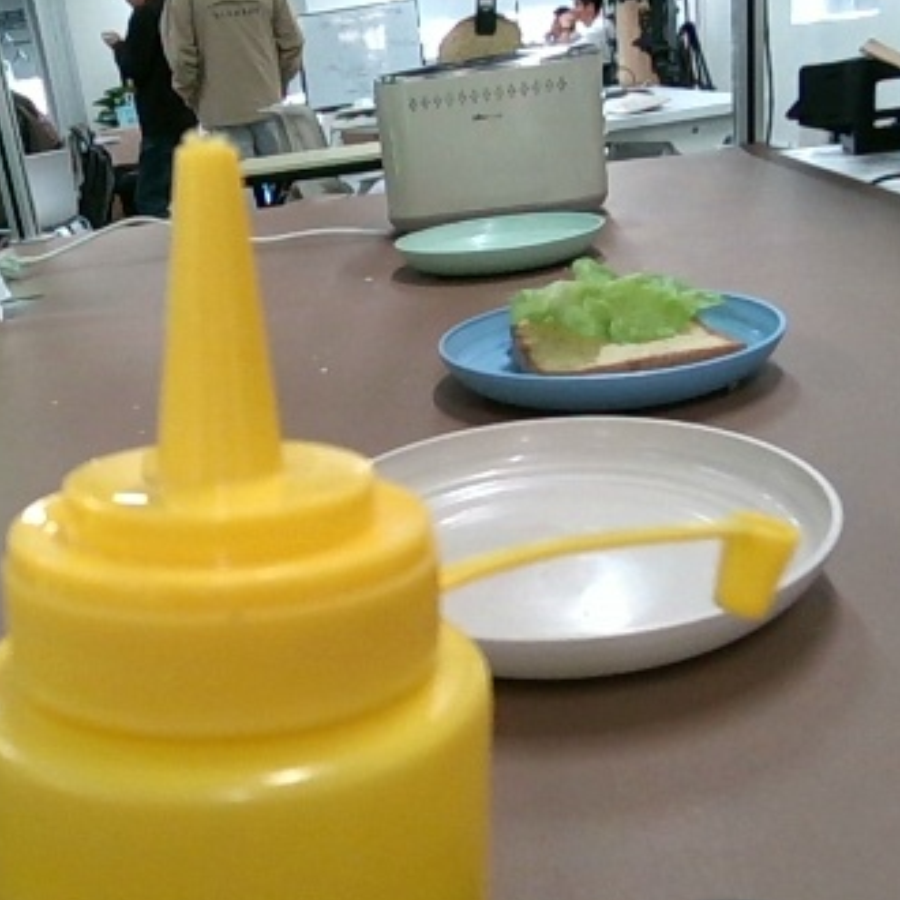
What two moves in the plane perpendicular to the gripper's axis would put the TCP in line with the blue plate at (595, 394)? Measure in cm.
Right by 15.5 cm, up by 5.3 cm

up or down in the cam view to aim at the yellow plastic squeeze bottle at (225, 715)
Up

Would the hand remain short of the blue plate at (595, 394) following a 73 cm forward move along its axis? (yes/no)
No

